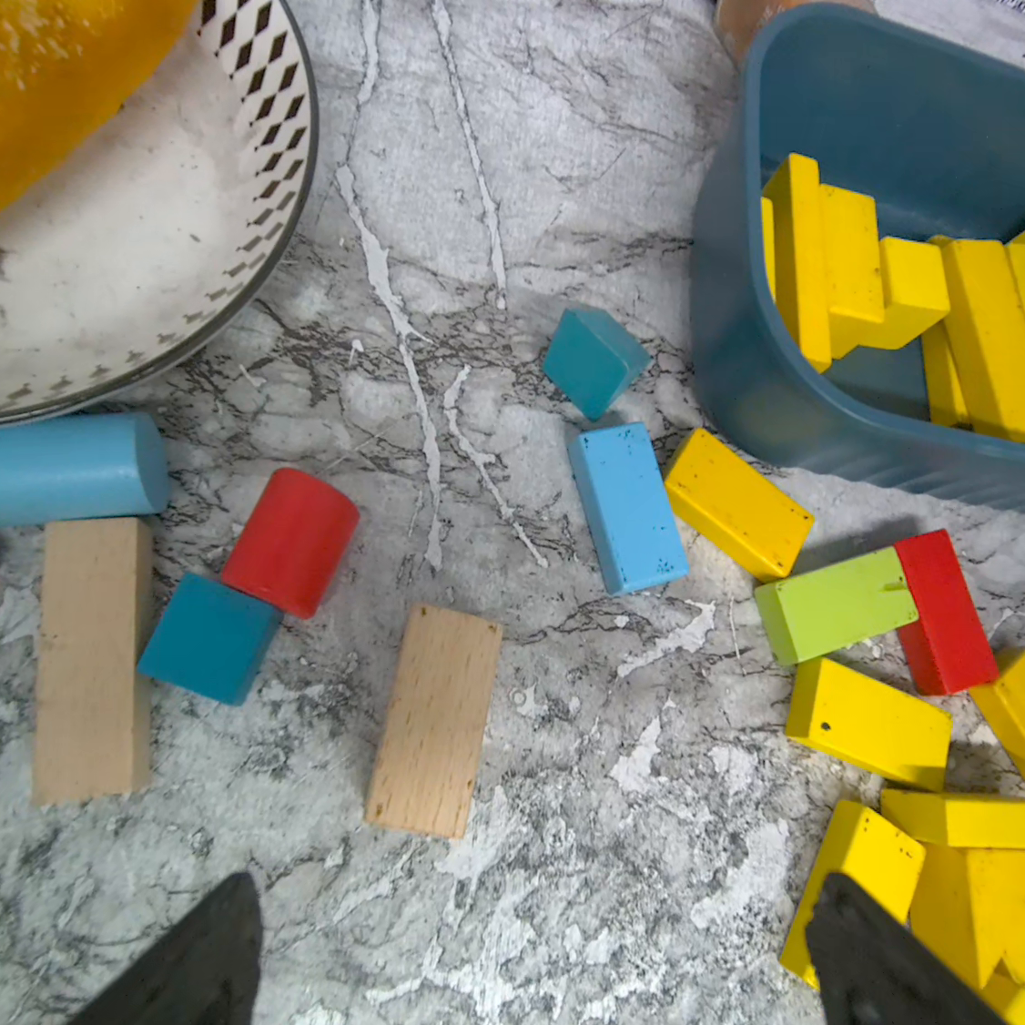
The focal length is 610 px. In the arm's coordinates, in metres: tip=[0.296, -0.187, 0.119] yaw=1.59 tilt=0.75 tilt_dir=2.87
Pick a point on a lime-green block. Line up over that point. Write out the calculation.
Lime-green block: at (826, 608)
Where the gripper would land: (451, 819)
Error right in the picture ≈ 0.141 m
Error up in the picture ≈ 0.063 m
Picture right, in the arm's axes = (cos(yaw), sin(yaw)) = (cos(1.59), sin(1.59)) = (-0.019, 1.000)
Picture up, in the arm's axes = (-sin(yaw), cos(yaw)) = (-1.000, -0.019)
Move = error right · picture right + error up · picture up = 0.141 · (-0.019, 1.000) + 0.063 · (-1.000, -0.019) = (-0.066, 0.140) m
Goal = tip + move = (0.296, -0.187) + (-0.066, 0.140) = (0.230, -0.047) m
Distance to move = √((-0.066)² + 0.140²) = 0.155 m
Lined up to begin with (within 0.02 m)? 0.155 ≥ 0.02, so no
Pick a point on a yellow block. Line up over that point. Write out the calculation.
Yellow block: at (728, 502)
Where the gripper would land: (451, 819)
Error right in the picture ≈ 0.104 m
Error up in the picture ≈ 0.099 m
Picture right, in the arm's axes = (cos(yaw), sin(yaw)) = (cos(1.59), sin(1.59)) = (-0.019, 1.000)
Picture up, in the arm's axes = (-sin(yaw), cos(yaw)) = (-1.000, -0.019)
Move = error right · picture right + error up · picture up = 0.104 · (-0.019, 1.000) + 0.099 · (-1.000, -0.019) = (-0.101, 0.102) m
Goal = tip + move = (0.296, -0.187) + (-0.101, 0.102) = (0.195, -0.085) m
Distance to move = √((-0.101)² + 0.102²) = 0.144 m
Lined up to begin with (within 0.02 m)? 0.144 ≥ 0.02, so no
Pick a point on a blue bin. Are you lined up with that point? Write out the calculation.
Blue bin: at (928, 126)
Where the gripper would land: (451, 819)
Error right in the picture ≈ 0.196 m
Error up in the picture ≈ 0.257 m
Picture right, in the arm's axes = (cos(yaw), sin(yaw)) = (cos(1.59), sin(1.59)) = (-0.019, 1.000)
Picture up, in the arm's axes = (-sin(yaw), cos(yaw)) = (-1.000, -0.019)
Move = error right · picture right + error up · picture up = 0.196 · (-0.019, 1.000) + 0.257 · (-1.000, -0.019) = (-0.261, 0.191) m
Goal = tip + move = (0.296, -0.187) + (-0.261, 0.191) = (0.035, 0.004) m
Distance to move = √((-0.261)² + 0.191²) = 0.323 m
Lined up (within 0.02 m)? 0.323 ≥ 0.02, so no
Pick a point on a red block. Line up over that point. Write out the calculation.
Red block: at (303, 521)
Where the gripper would land: (451, 819)
Error right in the picture ≈ -0.045 m
Error up in the picture ≈ 0.079 m
Picture right, in the arm's axes = (cos(yaw), sin(yaw)) = (cos(1.59), sin(1.59)) = (-0.019, 1.000)
Picture up, in the arm's axes = (-sin(yaw), cos(yaw)) = (-1.000, -0.019)
Move = error right · picture right + error up · picture up = -0.045 · (-0.019, 1.000) + 0.079 · (-1.000, -0.019) = (-0.078, -0.047) m
Goal = tip + move = (0.296, -0.187) + (-0.078, -0.047) = (0.218, -0.234) m
Distance to move = √((-0.078)² + (-0.047)²) = 0.091 m
Lined up to begin with (within 0.02 m)? 0.091 ≥ 0.02, so no
